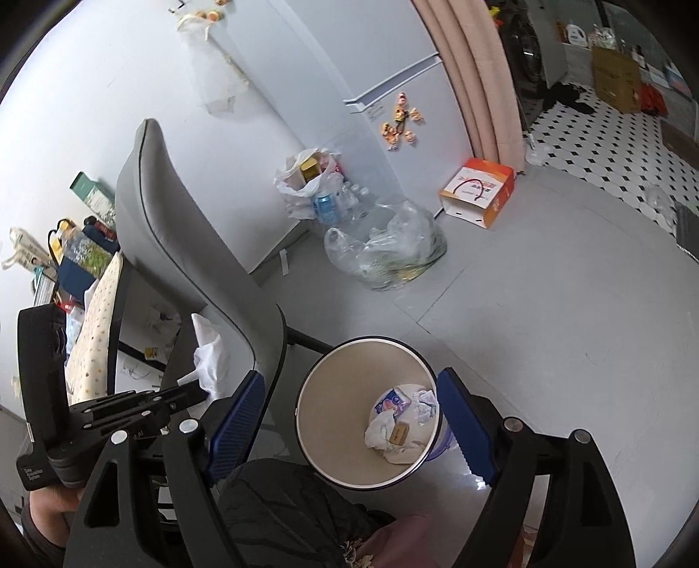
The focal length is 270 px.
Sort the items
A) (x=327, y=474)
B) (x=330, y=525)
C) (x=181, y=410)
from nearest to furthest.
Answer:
(x=181, y=410) → (x=330, y=525) → (x=327, y=474)

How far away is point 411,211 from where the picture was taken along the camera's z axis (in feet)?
2.330

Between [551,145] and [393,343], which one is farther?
[551,145]

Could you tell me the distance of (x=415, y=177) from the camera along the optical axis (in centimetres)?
82.8

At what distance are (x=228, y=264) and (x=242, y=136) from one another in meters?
0.834

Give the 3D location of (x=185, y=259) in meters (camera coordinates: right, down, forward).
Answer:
(-0.243, -0.060, 0.340)

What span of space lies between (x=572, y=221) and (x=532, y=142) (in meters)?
0.495

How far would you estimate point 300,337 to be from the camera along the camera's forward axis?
675 millimetres

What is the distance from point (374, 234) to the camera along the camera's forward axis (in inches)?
34.42

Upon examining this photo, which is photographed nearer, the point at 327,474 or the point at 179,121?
the point at 327,474

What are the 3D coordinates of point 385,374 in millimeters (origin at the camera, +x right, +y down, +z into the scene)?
(77, 157, 548)

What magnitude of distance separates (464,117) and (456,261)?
0.587 m

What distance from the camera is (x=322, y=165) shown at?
96.7 cm

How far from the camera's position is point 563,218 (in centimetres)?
72.6

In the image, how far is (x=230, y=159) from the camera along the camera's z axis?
0.951m

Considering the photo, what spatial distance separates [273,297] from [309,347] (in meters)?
0.616

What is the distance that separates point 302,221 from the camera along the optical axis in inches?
51.78

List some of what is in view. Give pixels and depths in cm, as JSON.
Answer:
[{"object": "beige bin", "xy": [337, 420], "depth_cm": 50.1}]
